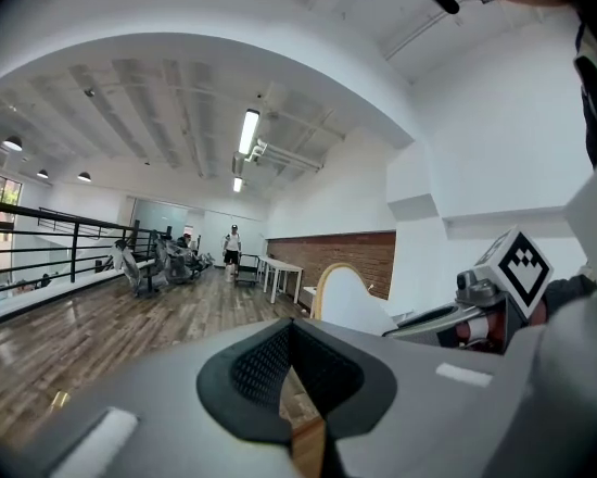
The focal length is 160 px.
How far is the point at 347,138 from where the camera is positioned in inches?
94.81

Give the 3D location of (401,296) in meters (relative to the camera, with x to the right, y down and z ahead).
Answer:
(0.874, 0.481, 1.233)

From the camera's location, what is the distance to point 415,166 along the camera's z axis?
3.638 feet

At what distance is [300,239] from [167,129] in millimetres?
4335

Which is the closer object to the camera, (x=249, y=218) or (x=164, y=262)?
(x=164, y=262)

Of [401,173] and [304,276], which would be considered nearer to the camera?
[401,173]

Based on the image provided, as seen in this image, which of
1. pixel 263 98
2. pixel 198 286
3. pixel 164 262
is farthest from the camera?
pixel 198 286

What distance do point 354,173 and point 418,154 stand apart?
1.132 metres

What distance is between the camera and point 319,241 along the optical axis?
296.8 centimetres

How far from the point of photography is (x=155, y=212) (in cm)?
460.5

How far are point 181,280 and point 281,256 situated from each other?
8.609 feet

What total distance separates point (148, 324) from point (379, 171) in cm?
317.4

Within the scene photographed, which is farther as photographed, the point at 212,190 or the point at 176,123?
the point at 212,190

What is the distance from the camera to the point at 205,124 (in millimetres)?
2771

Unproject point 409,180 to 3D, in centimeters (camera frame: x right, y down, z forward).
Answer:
(89.9, -46.8, 115.0)

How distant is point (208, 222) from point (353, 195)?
15.541 ft

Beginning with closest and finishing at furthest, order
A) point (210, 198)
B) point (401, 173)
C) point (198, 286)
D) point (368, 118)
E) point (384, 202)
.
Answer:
1. point (368, 118)
2. point (401, 173)
3. point (384, 202)
4. point (198, 286)
5. point (210, 198)

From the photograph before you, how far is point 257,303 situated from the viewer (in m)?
2.913

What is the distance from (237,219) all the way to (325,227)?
375.9 centimetres

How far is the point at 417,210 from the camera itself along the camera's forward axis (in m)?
1.165

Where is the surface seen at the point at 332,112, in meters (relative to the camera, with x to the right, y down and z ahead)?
(0.526, -1.888, 2.080)

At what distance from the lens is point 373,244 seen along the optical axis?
6.096 ft

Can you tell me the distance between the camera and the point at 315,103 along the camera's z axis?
2.069 meters
